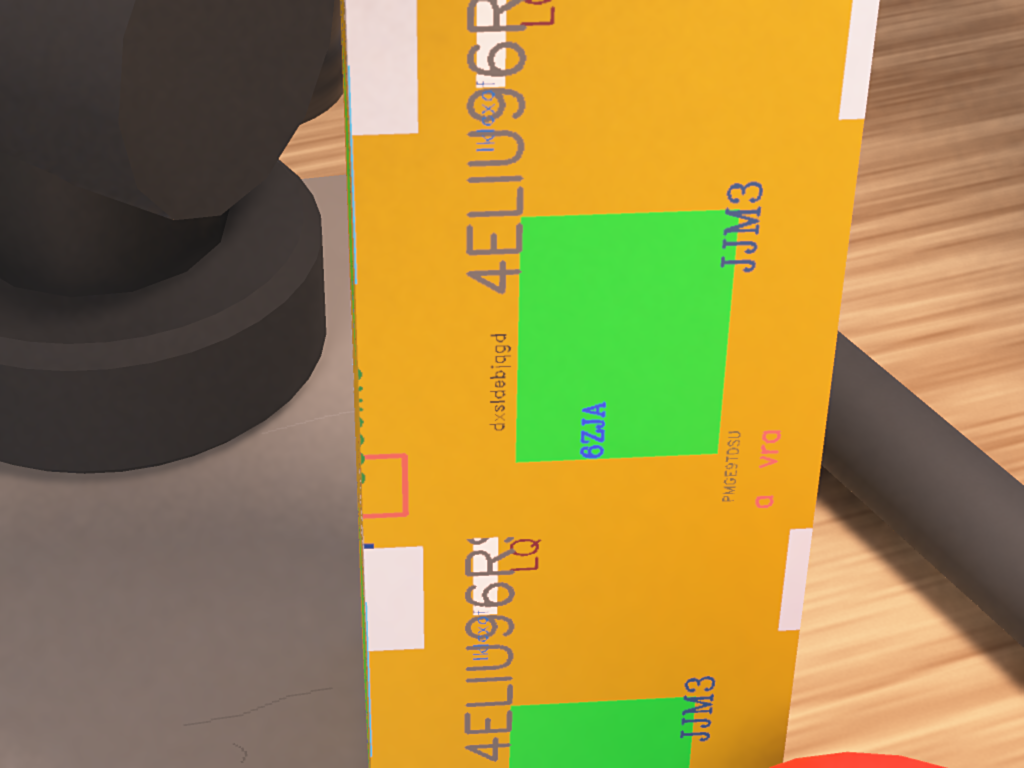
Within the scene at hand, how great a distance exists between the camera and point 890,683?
453 millimetres

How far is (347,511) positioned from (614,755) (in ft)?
0.400

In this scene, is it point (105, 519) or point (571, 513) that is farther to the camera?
point (105, 519)

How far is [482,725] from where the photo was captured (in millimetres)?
377

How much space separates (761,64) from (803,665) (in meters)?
0.183

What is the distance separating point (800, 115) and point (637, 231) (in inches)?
1.10

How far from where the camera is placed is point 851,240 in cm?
57.6

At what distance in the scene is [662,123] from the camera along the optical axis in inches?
12.17

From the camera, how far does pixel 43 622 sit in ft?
1.510

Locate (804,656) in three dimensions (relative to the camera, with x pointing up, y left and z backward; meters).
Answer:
(-0.054, -0.058, -0.459)

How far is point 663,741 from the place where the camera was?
38.3 centimetres

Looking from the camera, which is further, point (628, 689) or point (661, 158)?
point (628, 689)

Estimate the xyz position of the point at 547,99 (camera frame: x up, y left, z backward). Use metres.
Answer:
(0.038, -0.005, -0.305)

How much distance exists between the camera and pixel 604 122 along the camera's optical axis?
0.308 meters

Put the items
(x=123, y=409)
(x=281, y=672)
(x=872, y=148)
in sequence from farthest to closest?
(x=872, y=148)
(x=123, y=409)
(x=281, y=672)

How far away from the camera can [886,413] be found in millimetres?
481

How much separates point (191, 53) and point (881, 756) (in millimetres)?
197

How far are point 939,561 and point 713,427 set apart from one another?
139mm

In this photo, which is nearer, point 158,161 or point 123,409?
point 158,161

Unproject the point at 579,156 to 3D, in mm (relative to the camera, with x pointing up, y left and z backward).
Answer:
(31, -9, -311)

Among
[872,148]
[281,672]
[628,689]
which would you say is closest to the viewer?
[628,689]

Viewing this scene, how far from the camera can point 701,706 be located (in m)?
0.379

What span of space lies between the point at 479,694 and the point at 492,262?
85mm
